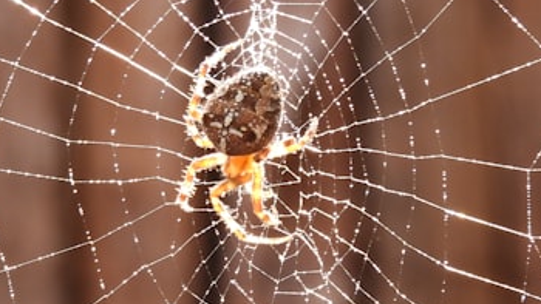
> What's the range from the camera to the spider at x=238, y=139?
18.4 centimetres.
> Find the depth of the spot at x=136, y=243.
16.6 centimetres.
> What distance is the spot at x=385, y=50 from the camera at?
16.6 centimetres.
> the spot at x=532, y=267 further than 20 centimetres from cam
No.
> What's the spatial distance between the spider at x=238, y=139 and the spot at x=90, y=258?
2.6 centimetres.
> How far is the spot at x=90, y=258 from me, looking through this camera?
16.7 centimetres.
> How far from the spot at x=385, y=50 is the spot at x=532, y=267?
2.7 centimetres.
